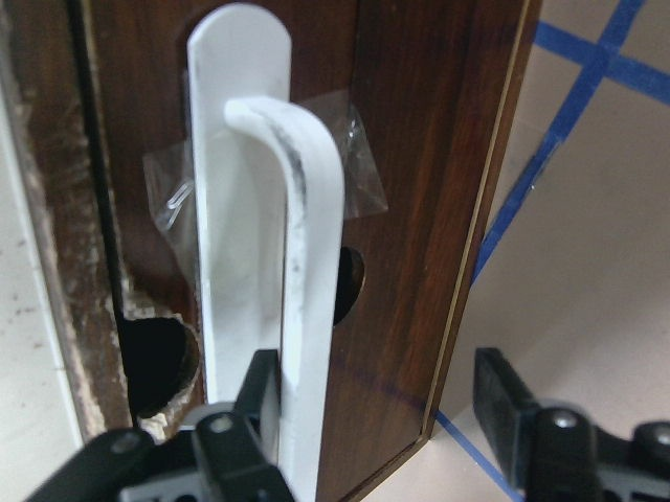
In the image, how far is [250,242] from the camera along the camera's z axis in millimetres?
141

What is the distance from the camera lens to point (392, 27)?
15.7 cm

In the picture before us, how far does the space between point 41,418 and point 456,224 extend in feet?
0.612

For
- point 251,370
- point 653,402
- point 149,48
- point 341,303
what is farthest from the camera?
point 653,402

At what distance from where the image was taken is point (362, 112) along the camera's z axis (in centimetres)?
16.4

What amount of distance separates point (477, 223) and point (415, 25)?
0.397ft

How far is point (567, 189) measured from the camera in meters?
0.228

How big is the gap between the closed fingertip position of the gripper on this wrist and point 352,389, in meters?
0.087

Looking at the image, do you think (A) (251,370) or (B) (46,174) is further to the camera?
(A) (251,370)

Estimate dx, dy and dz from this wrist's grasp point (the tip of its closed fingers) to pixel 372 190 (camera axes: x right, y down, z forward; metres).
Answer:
(-0.001, -0.061, 0.024)

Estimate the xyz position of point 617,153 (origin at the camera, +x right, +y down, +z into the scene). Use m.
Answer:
(0.117, -0.041, 0.209)

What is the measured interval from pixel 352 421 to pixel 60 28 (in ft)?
0.709

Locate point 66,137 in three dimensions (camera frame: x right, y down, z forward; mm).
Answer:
(-58, -24, 103)

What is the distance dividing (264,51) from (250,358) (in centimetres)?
9.4

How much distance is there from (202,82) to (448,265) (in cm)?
17.2

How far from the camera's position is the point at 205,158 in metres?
0.123

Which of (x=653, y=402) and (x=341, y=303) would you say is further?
(x=653, y=402)

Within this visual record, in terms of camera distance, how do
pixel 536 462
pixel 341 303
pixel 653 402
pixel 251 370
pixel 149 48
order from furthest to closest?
pixel 653 402 → pixel 341 303 → pixel 251 370 → pixel 149 48 → pixel 536 462

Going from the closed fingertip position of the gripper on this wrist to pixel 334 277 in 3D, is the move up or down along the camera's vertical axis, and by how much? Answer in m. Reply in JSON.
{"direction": "up", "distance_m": 0.031}

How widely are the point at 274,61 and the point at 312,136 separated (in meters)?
0.029

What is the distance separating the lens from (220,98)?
120 mm

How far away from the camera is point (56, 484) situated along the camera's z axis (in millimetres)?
88

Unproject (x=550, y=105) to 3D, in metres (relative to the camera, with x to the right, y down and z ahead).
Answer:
(0.094, -0.066, 0.223)

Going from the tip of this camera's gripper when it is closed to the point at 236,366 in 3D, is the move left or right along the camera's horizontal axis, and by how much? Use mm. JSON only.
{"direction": "left", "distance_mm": 46}

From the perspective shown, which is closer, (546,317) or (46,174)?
(46,174)

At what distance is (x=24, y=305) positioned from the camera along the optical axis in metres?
0.119

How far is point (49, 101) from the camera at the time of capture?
0.323ft
